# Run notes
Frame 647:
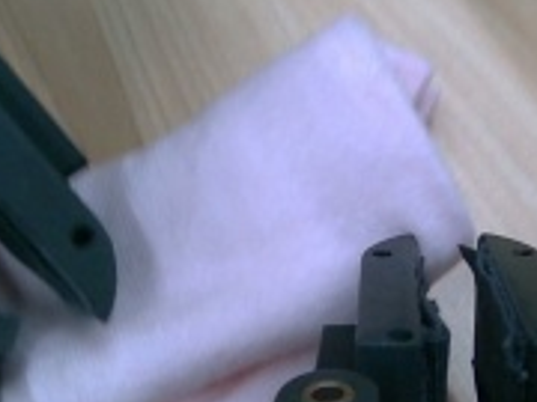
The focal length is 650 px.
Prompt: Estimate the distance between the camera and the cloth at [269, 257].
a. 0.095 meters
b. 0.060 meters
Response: a

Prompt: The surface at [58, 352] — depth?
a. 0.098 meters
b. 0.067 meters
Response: a

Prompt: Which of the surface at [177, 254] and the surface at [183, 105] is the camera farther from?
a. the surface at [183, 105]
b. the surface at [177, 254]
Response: a

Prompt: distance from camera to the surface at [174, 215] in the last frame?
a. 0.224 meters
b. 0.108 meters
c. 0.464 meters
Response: b

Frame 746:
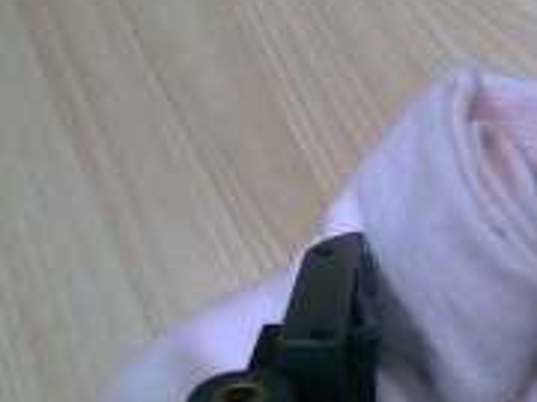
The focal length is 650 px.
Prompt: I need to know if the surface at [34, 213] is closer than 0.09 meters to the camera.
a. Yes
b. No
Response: b

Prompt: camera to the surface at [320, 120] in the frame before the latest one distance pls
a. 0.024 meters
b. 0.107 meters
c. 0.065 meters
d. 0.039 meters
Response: b

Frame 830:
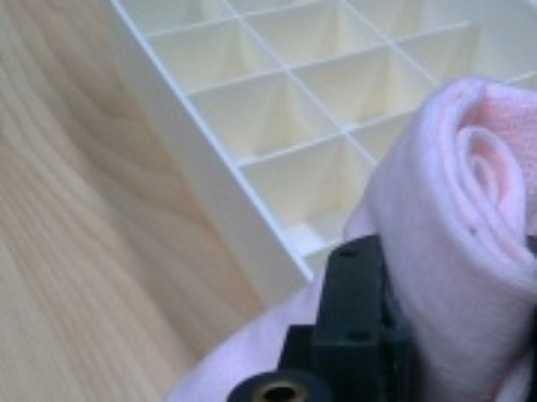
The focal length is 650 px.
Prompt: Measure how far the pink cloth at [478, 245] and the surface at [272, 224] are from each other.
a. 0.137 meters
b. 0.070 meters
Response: a

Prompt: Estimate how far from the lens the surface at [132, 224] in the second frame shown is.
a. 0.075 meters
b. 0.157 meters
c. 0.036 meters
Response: b

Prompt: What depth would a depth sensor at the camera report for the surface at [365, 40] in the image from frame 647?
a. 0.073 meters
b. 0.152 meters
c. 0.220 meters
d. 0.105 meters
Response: d

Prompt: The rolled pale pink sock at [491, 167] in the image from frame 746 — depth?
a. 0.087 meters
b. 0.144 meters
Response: a

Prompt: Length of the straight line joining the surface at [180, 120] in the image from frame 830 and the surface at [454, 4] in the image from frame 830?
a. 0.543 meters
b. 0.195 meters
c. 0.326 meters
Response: b

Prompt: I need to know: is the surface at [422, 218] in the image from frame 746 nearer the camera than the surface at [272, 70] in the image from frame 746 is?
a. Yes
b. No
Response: a

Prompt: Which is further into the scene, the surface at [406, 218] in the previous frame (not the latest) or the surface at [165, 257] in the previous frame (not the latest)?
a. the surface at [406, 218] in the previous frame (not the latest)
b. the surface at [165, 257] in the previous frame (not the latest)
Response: b

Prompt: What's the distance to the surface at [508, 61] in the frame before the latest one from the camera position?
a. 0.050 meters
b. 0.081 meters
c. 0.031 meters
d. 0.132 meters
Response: d

